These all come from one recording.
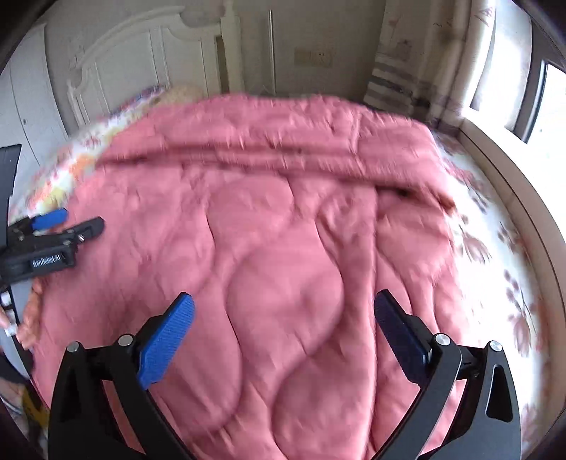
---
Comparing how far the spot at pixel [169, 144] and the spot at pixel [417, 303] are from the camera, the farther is the spot at pixel [169, 144].
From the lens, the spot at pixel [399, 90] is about 56.1 centimeters away.
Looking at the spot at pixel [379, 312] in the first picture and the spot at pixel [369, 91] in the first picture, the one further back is the spot at pixel [369, 91] in the first picture.
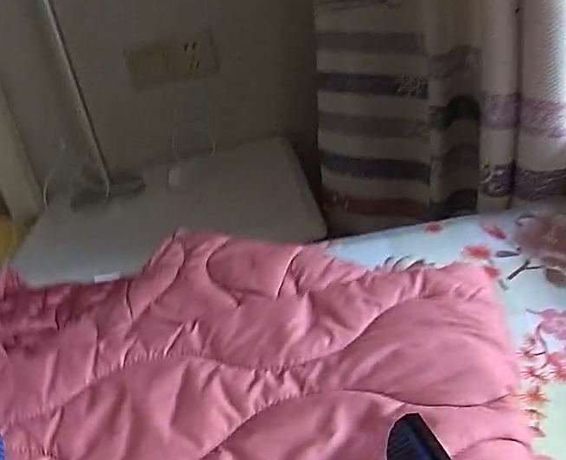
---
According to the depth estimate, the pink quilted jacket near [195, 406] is 21.7 centimeters from the camera.
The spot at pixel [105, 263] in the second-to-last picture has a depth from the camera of 14.3 centimeters.
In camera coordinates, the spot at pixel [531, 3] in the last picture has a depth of 34.6 centimeters.
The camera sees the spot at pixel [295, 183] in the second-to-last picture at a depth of 19.4 centimeters.
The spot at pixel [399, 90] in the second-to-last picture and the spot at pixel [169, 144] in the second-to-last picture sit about 75.6 centimeters from each other.
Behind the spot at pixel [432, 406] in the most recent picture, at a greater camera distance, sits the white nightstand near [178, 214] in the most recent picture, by 64.3 centimeters.
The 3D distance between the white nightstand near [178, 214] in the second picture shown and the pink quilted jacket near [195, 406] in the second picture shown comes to 64.8 centimeters.
